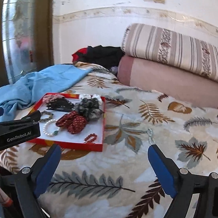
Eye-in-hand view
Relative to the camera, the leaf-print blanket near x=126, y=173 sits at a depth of 25.7cm.
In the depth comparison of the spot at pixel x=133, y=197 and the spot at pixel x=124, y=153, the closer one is the spot at pixel x=133, y=197.
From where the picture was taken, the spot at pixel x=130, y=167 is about 27.3cm away.
